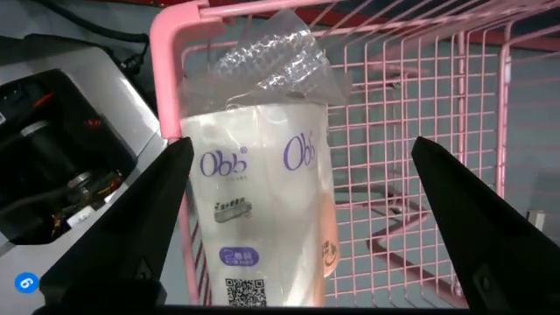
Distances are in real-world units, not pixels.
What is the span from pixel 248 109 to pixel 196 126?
32mm

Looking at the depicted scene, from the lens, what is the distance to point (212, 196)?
0.168 meters

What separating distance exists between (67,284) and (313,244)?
14.7cm

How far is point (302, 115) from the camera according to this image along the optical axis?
17.5 centimetres

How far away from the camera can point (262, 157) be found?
16.2 centimetres

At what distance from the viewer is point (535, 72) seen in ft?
3.410

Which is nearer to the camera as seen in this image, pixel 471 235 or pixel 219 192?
pixel 471 235

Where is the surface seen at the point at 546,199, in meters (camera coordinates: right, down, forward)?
(1.089, 0.164, 1.153)

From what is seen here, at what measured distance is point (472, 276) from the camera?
0.086 meters

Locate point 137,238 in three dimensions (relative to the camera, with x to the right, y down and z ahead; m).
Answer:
(-0.038, 0.022, 0.081)

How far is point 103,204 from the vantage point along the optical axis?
70.9 centimetres

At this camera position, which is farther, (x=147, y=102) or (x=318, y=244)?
(x=147, y=102)

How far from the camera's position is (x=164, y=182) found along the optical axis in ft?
0.336

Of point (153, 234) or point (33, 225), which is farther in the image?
point (33, 225)

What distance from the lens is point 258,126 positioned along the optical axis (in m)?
0.159

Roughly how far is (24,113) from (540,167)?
1676mm

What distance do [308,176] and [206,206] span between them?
0.064 metres

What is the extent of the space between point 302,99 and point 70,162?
2.351 feet

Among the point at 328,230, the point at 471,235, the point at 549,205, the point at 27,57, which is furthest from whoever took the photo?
the point at 549,205

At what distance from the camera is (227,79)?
17.9 centimetres

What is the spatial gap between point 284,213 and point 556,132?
142.8 centimetres

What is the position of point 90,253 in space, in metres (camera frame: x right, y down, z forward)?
(-0.047, 0.024, 0.073)

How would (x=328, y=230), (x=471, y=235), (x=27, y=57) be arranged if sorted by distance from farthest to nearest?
(x=27, y=57), (x=328, y=230), (x=471, y=235)
